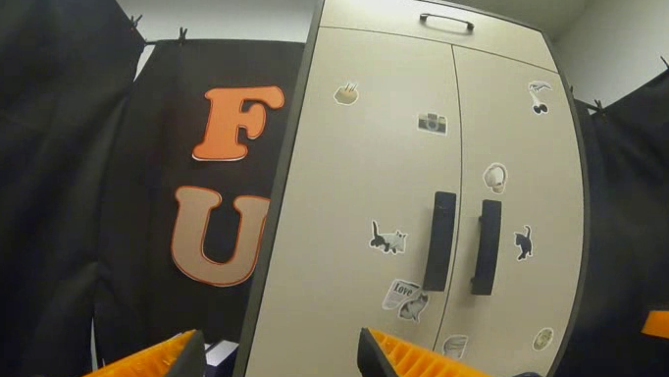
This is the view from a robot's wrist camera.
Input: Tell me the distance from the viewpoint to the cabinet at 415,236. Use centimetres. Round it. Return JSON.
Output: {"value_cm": 39}
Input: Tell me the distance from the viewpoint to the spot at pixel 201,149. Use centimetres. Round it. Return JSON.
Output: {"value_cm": 88}
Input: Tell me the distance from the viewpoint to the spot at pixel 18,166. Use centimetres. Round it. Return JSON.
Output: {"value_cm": 40}
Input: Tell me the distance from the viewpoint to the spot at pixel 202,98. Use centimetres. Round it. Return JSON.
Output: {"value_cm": 93}
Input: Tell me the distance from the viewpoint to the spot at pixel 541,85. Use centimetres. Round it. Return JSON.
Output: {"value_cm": 46}
